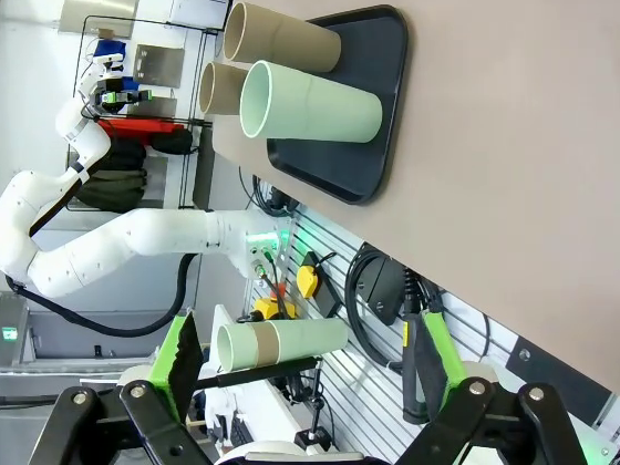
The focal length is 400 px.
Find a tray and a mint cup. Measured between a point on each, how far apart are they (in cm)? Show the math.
Tray: at (388, 53), depth ≈ 46.8 cm
Mint cup: at (311, 102), depth ≈ 42.2 cm
Difference in the image plane ≈ 12.7 cm
Depth difference = 46.8 - 42.2 = 4.6 cm
Distance = sqrt(difference in the image plane^2 + depth difference^2) = sqrt(12.7^2 + 4.6^2) = 13.5 cm
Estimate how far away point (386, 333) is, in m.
0.675
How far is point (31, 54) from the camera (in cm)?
320.5
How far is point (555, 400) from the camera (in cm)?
8.1
